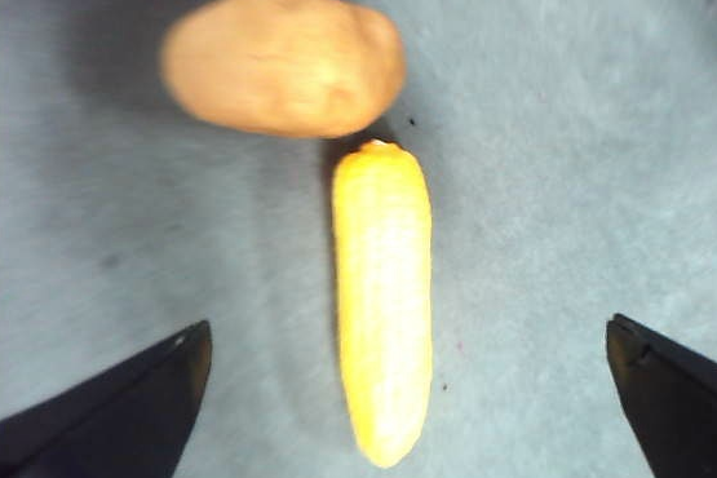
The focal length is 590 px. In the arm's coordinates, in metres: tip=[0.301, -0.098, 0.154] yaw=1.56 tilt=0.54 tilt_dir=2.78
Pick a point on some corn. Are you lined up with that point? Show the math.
Corn: pixel (383, 296)
Spot straight below the gripper: (356, 322)
Gap right in the image ≈ 0.010 m
Gap up in the image ≈ 0.010 m
Image right, in the arm's axes = (cos(yaw), sin(yaw)) = (cos(1.56), sin(1.56)) = (0.011, 1.000)
Image up, in the arm's axes = (-sin(yaw), cos(yaw)) = (-1.000, 0.011)
Move = gap right * image right + gap up * image up = 0.010 * (0.011, 1.000) + 0.010 * (-1.000, 0.011) = (-0.010, 0.010) m
Target = tip + move = (0.301, -0.098) + (-0.010, 0.010) = (0.291, -0.088) m
Length of the move = sqrt((-0.010)^2 + 0.010^2) = 0.014 m
Lined up (within 0.02 m)? 0.014 < 0.02, so yes
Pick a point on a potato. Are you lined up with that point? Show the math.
Potato: pixel (283, 62)
Spot straight below the gripper: (356, 322)
Gap right in the image ≈ -0.031 m
Gap up in the image ≈ 0.097 m
Image right, in the arm's axes = (cos(yaw), sin(yaw)) = (cos(1.56), sin(1.56)) = (0.011, 1.000)
Image up, in the arm's axes = (-sin(yaw), cos(yaw)) = (-1.000, 0.011)
Move = gap right * image right + gap up * image up = -0.031 * (0.011, 1.000) + 0.097 * (-1.000, 0.011) = (-0.097, -0.030) m
Target = tip + move = (0.301, -0.098) + (-0.097, -0.030) = (0.204, -0.128) m
Length of the move = sqrt((-0.097)^2 + (-0.030)^2) = 0.102 m
Lined up (within 0.02 m)? 0.102 >= 0.02, so no
